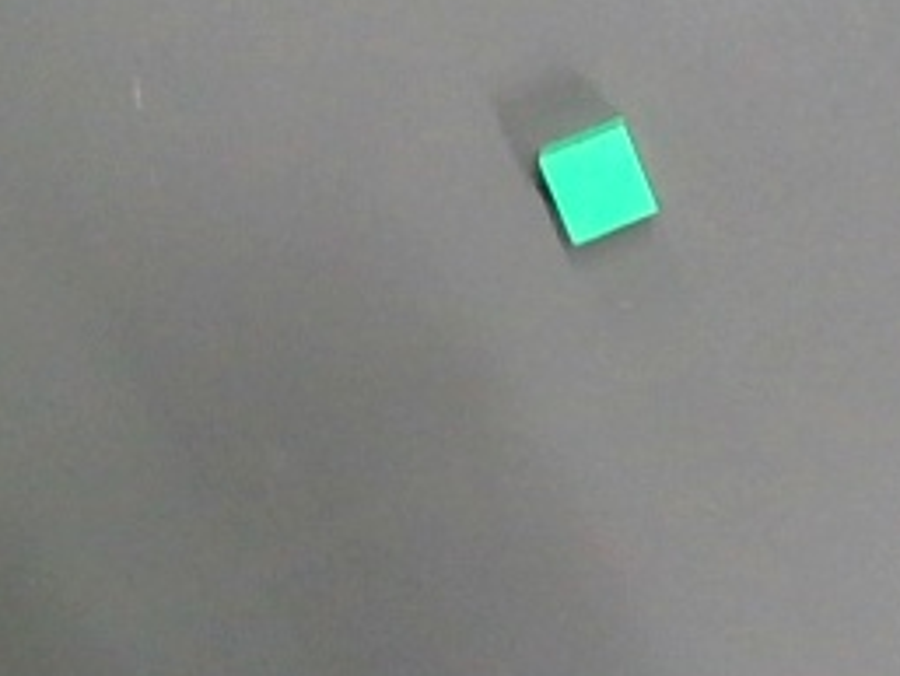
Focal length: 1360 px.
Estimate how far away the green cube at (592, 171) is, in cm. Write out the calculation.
Actual size ~ 4.0 cm
Edge pixels: (578, 136), (616, 230)
Apparent size = sqrt((616 - 578)**2 + (230 - 136)**2) = 101 px
Distance = focal length * actual size / apparent size = 1360 * 4.0 / 101 = 53.9 cm
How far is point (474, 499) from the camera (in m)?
0.58
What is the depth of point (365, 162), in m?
0.55
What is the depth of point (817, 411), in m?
0.57
